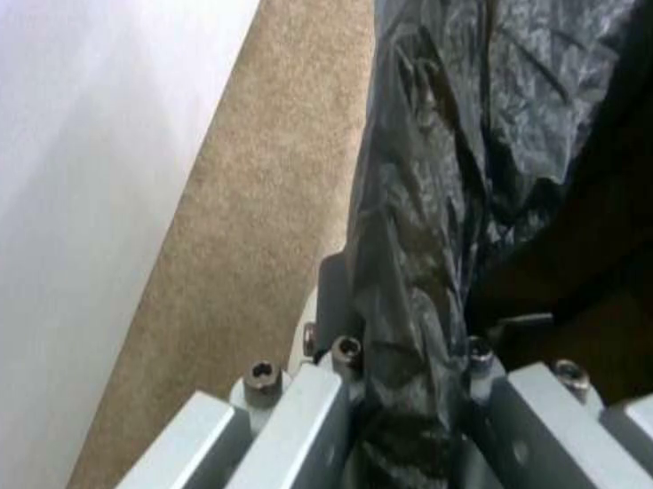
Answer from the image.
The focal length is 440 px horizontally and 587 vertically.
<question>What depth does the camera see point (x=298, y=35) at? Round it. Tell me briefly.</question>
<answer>The distance from the camera to point (x=298, y=35) is 56 cm.</answer>
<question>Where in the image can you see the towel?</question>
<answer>I can't see the towel here.</answer>
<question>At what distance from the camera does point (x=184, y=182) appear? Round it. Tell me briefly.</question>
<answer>Looking through the camera, point (x=184, y=182) is about 41 cm away.</answer>
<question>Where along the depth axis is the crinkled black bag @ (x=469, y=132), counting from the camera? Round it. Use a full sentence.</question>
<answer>Relative to the camera, the crinkled black bag @ (x=469, y=132) sits at a depth of 10 cm.</answer>
